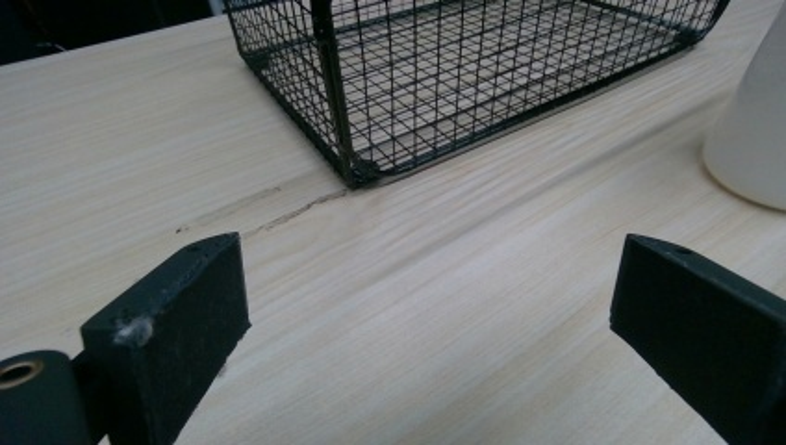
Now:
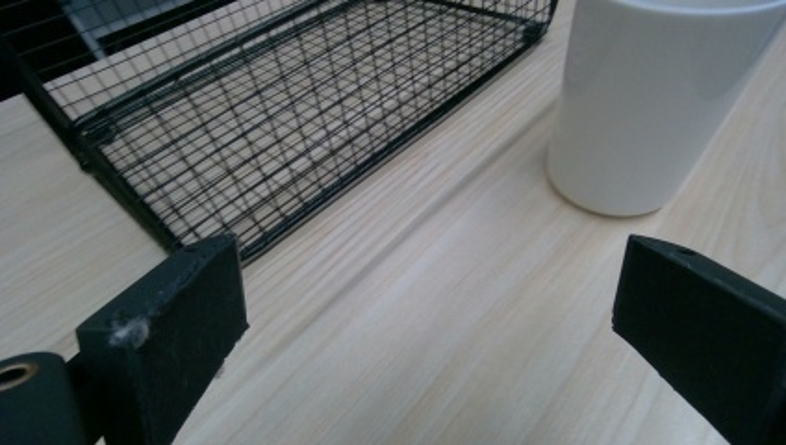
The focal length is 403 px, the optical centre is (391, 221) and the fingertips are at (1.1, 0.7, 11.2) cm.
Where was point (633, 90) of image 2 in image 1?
out of view
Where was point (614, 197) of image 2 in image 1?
[778, 192]
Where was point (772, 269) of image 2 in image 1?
out of view
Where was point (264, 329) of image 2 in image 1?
[400, 239]
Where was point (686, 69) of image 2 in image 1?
out of view
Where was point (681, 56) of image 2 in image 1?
out of view
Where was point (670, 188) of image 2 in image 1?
out of view
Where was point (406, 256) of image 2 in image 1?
[549, 204]
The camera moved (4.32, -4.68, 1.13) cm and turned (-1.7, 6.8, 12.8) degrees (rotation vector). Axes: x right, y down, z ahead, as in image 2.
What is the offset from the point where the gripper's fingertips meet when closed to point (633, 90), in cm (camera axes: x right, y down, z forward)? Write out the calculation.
Match in image 1: out of view, so can't triangulate
Estimated depth ≈ 14.8 cm
Right of the camera = (x − centre x) × depth / focal length = (633 − 391) × 14.8 / 403 = 8.9 cm
Down from the camera = (y − centre y) × depth / focal length = (90 − 221) × 14.8 / 403 = -4.8 cm
From the fingertips = (right, down, depth) − fingertips = (8.9, -4.8, 14.8) − (1.1, 0.7, 11.2) = (7.8, -5.5, 3.6) cm
Between the fingers? no
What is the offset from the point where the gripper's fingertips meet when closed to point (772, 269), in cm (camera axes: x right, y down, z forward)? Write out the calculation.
Match in image 1: out of view, so can't triangulate
Estimated depth ≈ 17.2 cm
Right of the camera = (x − centre x) × depth / focal length = (772 − 391) × 17.2 / 403 = 16.3 cm
Down from the camera = (y − centre y) × depth / focal length = (269 − 221) × 17.2 / 403 = 2.0 cm
From the fingertips = (right, down, depth) − fingertips = (16.3, 2.0, 17.2) − (1.1, 0.7, 11.2) = (15.2, 1.3, 6.0) cm
Between the fingers? no
